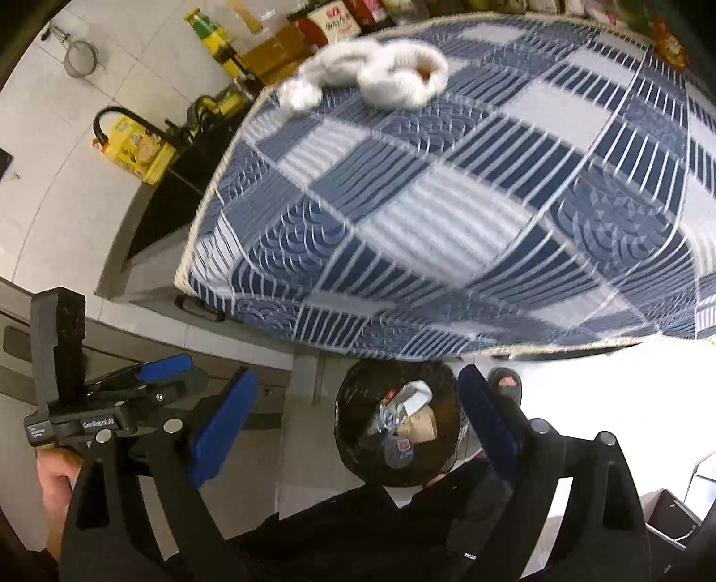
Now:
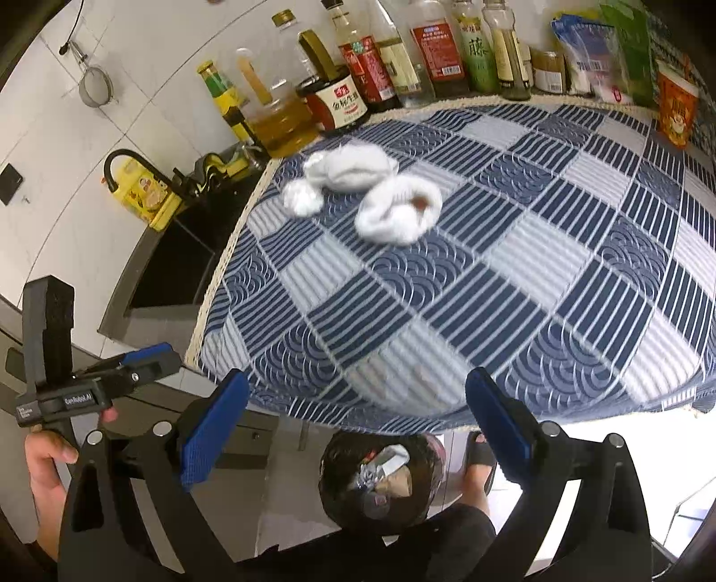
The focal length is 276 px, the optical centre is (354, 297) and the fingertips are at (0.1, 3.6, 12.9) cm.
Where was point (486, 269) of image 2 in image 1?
[506, 120]
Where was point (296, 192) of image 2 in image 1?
[291, 89]
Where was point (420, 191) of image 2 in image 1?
[424, 53]
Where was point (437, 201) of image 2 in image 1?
[443, 65]
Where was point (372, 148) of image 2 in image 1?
[369, 41]
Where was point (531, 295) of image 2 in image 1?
[561, 140]
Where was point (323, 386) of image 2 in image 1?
[330, 252]
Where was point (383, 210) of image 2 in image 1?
[387, 65]
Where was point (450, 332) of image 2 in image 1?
[481, 171]
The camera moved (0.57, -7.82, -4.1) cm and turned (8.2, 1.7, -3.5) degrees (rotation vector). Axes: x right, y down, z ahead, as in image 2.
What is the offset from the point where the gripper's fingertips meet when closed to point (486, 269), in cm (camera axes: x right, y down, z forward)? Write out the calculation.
In image 1: (506, 120)
Lens distortion: too large to triangulate
Depth by eye ~ 20.7 cm
Right of the camera ~ 10.9 cm
Down from the camera ~ -2.3 cm
From the fingertips = (right, down, depth) - fingertips = (10.9, -2.3, 20.7) - (0.1, 3.6, 12.9) = (10.8, -5.9, 7.8) cm
Between the fingers? no
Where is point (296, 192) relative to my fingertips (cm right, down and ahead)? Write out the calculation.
In image 1: (291, 89)
Lens distortion: too large to triangulate
Depth by eye ~ 31.3 cm
Right of the camera ~ -7.1 cm
Down from the camera ~ -12.7 cm
From the fingertips = (right, down, depth) - fingertips = (-7.1, -12.7, 31.3) - (0.1, 3.6, 12.9) = (-7.2, -16.3, 18.4) cm
Between the fingers? no
